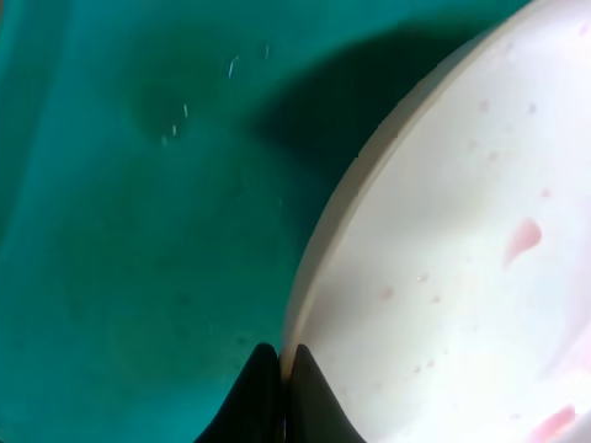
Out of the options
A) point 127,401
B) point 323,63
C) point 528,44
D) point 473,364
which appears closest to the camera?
point 528,44

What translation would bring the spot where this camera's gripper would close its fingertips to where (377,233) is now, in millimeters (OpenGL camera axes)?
(24, 31, -3)

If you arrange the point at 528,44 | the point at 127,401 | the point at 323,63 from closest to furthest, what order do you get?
1. the point at 528,44
2. the point at 323,63
3. the point at 127,401

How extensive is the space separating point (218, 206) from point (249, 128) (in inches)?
1.28

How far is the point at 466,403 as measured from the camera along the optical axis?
0.436ft

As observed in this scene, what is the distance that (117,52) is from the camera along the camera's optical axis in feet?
0.463

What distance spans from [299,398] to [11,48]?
0.150 meters

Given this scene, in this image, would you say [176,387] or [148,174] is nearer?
[148,174]

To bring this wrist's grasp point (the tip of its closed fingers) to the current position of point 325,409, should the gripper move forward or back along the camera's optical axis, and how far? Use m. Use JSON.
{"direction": "back", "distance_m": 0.031}

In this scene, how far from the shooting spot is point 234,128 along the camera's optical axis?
15.2cm

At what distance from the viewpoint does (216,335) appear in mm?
172

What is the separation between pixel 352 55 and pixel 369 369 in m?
0.110

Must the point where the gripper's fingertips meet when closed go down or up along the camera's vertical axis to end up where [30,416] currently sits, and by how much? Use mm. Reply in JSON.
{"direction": "down", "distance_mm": 53}

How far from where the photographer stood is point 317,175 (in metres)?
0.159

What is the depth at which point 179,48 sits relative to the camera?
0.469 feet

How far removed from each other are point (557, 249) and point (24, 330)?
0.200 m

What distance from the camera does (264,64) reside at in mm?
147

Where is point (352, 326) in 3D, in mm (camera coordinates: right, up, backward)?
(15, -27, -104)

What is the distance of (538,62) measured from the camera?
0.320ft

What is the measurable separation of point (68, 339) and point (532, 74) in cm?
18.8

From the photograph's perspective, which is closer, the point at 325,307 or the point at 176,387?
the point at 325,307

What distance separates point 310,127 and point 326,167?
0.67 inches

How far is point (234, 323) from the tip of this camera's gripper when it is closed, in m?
0.080

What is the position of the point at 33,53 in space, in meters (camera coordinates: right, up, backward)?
(-0.093, 0.059, -0.137)

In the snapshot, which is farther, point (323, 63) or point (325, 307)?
point (323, 63)

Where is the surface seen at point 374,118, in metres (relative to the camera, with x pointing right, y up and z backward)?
(0.031, 0.040, -0.156)

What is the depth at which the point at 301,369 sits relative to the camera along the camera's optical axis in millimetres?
79
